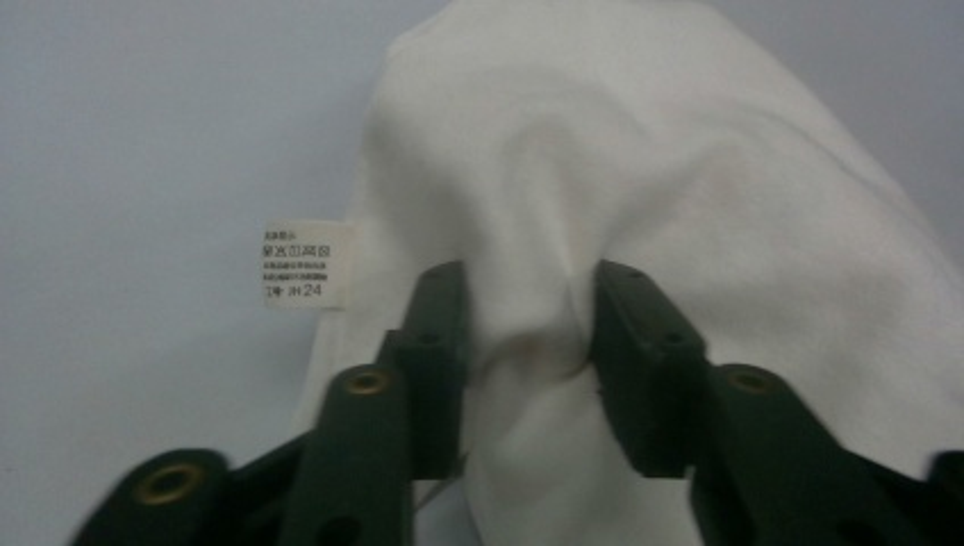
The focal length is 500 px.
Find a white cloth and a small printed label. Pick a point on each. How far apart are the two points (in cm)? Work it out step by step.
White cloth: at (635, 194), depth ≈ 13.3 cm
Small printed label: at (301, 265), depth ≈ 12.3 cm
Gap across the image ≈ 8.9 cm
Depth gap = 13.3 - 12.3 = 1.0 cm
Distance = √(gap across the image² + depth gap²) = √(8.9² + 1.0²) = 9.0 cm
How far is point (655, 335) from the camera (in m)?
0.08
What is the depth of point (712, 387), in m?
0.07
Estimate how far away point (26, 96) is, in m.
0.17
